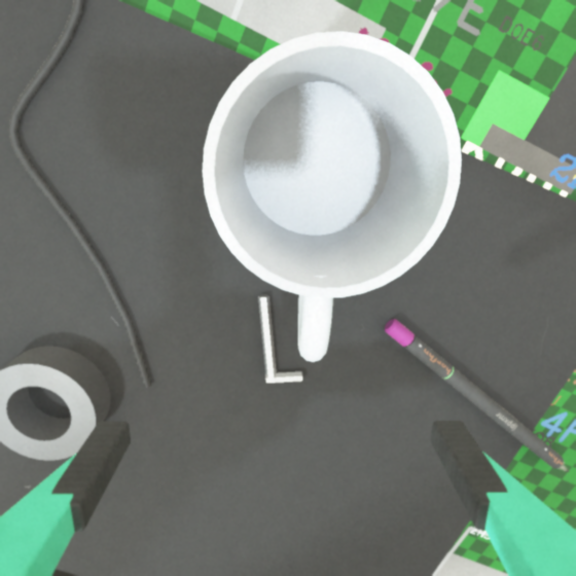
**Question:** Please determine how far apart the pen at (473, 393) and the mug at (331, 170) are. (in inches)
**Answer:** 5.3 in

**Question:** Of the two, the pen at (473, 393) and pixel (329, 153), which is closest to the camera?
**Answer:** pixel (329, 153)

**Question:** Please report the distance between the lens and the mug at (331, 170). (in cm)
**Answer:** 19.3 cm

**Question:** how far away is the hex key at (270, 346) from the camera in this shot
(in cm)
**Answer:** 22.1 cm

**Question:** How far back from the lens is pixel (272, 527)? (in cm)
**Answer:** 26.5 cm

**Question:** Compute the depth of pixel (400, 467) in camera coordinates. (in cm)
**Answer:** 25.0 cm

